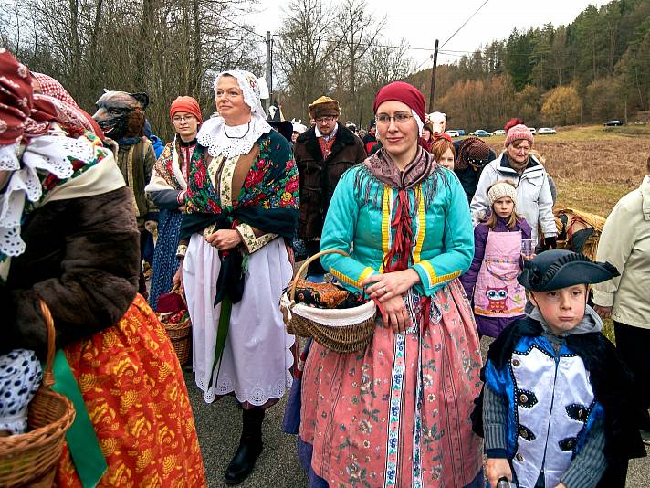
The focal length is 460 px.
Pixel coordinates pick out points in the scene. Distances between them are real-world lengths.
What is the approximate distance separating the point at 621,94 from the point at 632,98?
131cm

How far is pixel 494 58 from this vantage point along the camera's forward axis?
2791 inches

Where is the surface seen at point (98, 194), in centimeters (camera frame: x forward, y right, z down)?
(134, -67, -15)

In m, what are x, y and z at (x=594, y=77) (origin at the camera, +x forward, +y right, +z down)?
(62.74, 36.80, -22.73)

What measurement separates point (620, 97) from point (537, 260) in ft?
220

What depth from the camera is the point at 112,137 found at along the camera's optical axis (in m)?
4.31

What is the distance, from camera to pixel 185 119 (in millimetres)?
3975

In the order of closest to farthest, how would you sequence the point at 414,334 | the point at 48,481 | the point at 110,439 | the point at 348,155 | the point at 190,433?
1. the point at 48,481
2. the point at 110,439
3. the point at 190,433
4. the point at 414,334
5. the point at 348,155

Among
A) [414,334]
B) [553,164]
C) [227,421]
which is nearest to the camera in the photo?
[414,334]

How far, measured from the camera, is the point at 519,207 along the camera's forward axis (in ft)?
14.1

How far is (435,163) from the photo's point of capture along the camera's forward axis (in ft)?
7.35

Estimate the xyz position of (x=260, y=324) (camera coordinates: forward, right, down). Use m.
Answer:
(2.71, -0.38, 0.48)

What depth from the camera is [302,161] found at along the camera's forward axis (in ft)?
17.2

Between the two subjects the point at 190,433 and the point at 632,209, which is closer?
the point at 190,433

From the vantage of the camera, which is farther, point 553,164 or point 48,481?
point 553,164

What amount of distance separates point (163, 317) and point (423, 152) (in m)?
2.00

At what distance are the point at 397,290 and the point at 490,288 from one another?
1785 mm

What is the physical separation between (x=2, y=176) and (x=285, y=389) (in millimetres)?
2095

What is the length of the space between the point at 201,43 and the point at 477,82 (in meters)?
61.4

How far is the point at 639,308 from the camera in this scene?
2.73 metres

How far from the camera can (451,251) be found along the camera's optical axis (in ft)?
7.01

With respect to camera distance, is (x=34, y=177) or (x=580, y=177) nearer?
(x=34, y=177)

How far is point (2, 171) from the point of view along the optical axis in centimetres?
115
